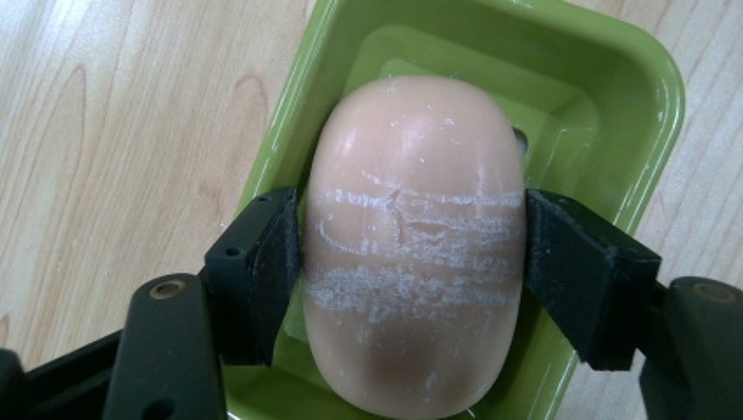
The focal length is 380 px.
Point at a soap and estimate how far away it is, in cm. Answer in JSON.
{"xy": [416, 228], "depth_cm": 7.4}
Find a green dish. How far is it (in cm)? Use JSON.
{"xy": [579, 74], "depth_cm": 10.1}
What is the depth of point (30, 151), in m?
0.140
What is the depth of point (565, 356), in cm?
9.0
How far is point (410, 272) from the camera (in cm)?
7.4
